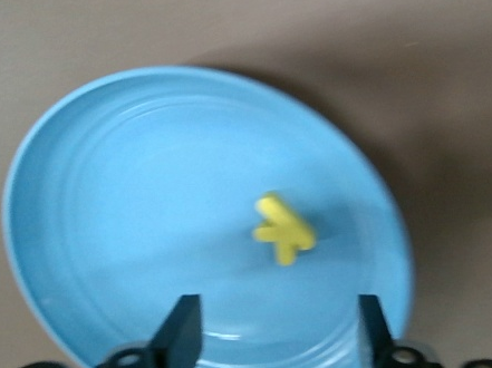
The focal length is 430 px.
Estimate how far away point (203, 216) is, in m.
0.214
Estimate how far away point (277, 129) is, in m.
0.186
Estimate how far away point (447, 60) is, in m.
0.179
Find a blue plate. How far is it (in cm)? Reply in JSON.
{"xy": [137, 181], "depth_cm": 21.2}
